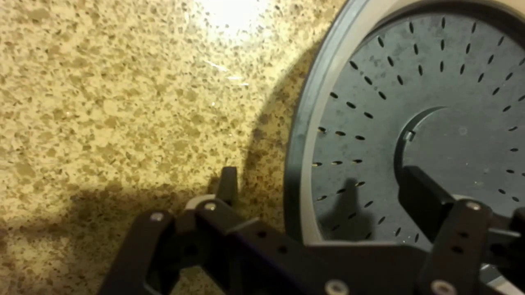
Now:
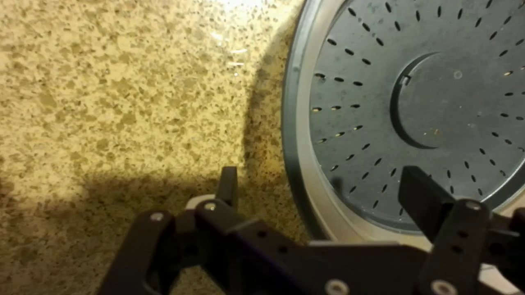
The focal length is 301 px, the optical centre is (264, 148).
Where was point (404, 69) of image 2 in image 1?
[407, 124]
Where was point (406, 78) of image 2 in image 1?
[410, 133]
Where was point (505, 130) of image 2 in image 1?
[512, 187]
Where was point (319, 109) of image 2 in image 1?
[319, 164]
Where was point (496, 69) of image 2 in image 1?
[500, 124]
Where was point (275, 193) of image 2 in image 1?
hidden
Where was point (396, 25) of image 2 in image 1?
[398, 79]
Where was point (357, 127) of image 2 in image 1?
[359, 183]
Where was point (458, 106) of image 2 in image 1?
[464, 163]
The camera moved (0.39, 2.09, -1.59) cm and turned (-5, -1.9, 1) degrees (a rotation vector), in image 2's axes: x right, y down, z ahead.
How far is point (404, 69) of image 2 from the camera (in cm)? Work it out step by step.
In image 1: (407, 124)
Lens distortion: small
Without the rotation = (407, 124) rotated by (5, 1.9, -1) degrees = (420, 94)
Disparity in y = 94 − 69 = 25 px
Pixels from centre = 94 − 148 = -54 px
Depth = (focal length × move down − pixels from centre × move ahead) / disparity = (301 × 2.09 − (-54) × (-1.59)) / 25 = (629.09 − 85.86) / 25 = 543.23 / 25 = 21.7 cm
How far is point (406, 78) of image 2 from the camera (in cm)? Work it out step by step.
In image 1: (410, 133)
Lens distortion: small
Without the rotation = (410, 133) rotated by (5, 1.9, -1) degrees = (423, 103)
Disparity in y = 103 − 78 = 25 px
Pixels from centre = 103 − 148 = -45 px
Depth = (focal length × move down − pixels from centre × move ahead) / disparity = (301 × 2.09 − (-45) × (-1.59)) / 25 = (629.09 − 71.55) / 25 = 557.54 / 25 = 22.3 cm
